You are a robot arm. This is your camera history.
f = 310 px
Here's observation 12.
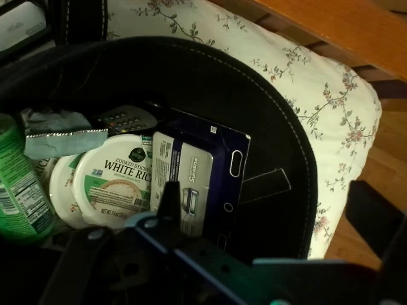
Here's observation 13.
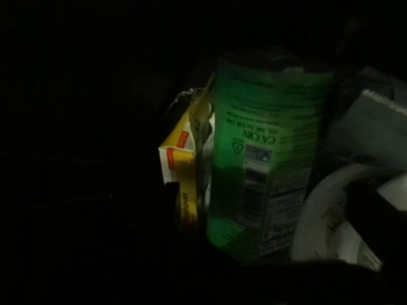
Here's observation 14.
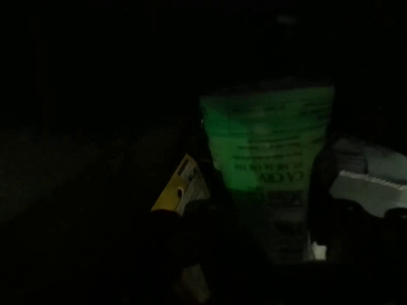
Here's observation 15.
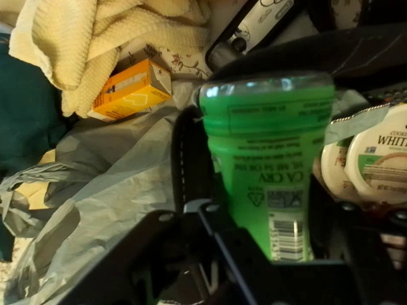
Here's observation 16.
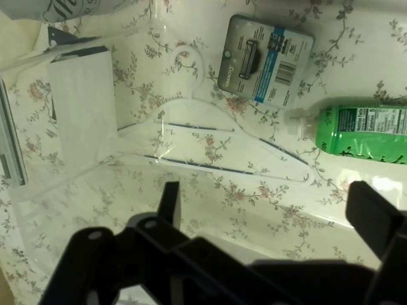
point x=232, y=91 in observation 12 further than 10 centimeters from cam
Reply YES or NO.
YES

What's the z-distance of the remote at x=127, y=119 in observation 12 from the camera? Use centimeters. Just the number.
36.7

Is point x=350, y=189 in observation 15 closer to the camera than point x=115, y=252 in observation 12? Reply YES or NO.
NO

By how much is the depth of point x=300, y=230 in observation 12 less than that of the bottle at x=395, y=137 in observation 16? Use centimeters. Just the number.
11.4

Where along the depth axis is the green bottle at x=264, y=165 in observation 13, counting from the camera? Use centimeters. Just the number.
17.5

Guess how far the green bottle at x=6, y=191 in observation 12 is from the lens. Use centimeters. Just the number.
33.5

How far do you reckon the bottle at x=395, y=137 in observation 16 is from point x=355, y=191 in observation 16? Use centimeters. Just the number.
28.2

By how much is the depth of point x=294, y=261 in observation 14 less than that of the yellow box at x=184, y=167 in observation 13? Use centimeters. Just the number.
5.3

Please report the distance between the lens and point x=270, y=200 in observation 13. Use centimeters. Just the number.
18.2

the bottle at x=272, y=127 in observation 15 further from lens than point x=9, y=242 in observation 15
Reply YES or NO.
NO

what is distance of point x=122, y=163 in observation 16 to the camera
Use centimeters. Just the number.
65.5

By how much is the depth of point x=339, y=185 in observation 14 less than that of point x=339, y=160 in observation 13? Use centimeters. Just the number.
3.9

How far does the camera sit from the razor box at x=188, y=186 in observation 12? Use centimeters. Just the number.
36.0

